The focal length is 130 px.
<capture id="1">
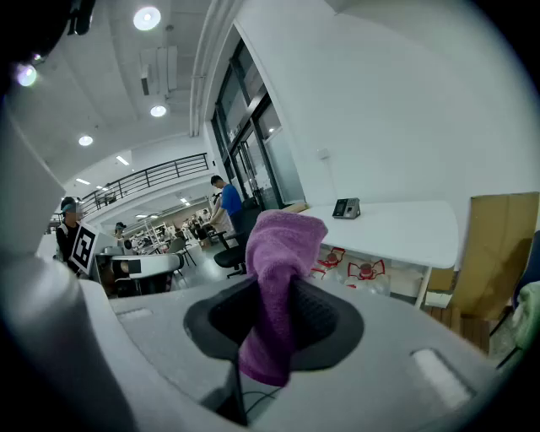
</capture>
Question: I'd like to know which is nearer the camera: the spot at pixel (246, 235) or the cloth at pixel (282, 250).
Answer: cloth at pixel (282, 250)

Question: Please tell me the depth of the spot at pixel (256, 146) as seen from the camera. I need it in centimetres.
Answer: 251

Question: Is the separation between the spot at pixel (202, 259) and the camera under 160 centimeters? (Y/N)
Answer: N

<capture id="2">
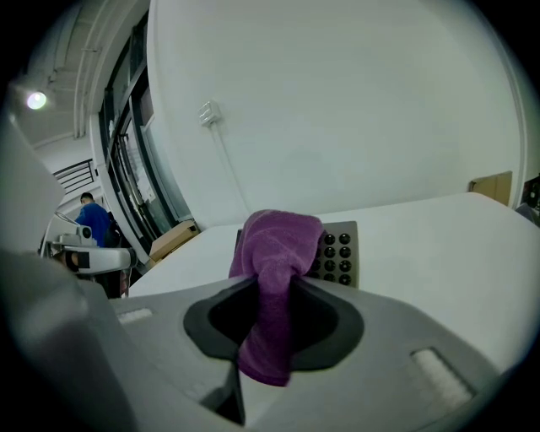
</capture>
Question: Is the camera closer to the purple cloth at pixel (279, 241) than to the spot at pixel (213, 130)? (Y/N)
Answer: Y

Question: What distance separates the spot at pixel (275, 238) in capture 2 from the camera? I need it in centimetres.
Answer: 10

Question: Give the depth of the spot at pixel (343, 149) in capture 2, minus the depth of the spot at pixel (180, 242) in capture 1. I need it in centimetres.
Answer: -206

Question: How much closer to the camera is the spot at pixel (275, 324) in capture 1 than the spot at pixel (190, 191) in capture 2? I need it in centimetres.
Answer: 55

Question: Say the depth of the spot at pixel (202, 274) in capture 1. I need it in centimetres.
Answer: 230

